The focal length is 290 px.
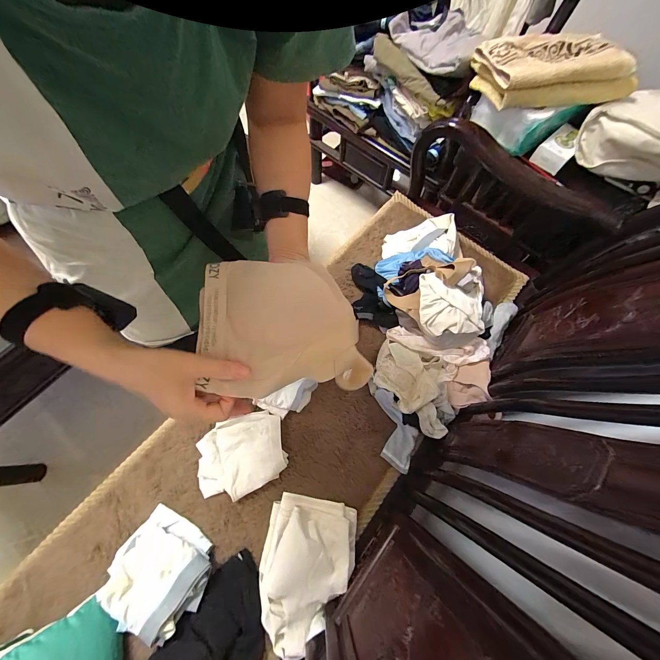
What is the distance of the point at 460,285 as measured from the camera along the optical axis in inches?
28.04

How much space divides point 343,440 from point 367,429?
6.4cm

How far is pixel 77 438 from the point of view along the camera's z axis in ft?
3.750

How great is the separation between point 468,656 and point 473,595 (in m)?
0.053

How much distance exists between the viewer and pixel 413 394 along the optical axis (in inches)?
27.26

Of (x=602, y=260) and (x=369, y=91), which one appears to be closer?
(x=602, y=260)

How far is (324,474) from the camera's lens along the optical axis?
66.2 cm

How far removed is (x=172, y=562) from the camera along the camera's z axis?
55.1cm

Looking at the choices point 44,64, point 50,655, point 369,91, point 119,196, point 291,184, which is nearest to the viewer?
point 44,64

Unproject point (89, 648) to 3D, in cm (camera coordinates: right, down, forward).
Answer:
(-41.4, 54.8, 49.5)

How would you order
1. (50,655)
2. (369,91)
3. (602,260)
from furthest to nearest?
(369,91) > (602,260) > (50,655)

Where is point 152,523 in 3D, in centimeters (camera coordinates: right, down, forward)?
(-36.4, 39.7, 58.9)

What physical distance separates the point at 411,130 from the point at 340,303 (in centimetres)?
95.4

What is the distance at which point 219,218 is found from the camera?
1.611ft

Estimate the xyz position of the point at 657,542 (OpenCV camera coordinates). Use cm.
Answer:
(31.8, 20.7, 28.0)

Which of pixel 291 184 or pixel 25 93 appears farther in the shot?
pixel 291 184

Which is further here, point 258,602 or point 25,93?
point 258,602

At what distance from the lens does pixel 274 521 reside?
601 millimetres

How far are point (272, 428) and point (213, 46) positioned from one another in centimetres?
62.4

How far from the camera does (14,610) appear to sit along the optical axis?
0.561 metres

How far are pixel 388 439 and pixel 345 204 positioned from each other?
3.862 feet

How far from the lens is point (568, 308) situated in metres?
0.599

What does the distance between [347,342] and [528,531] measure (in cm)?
36.6
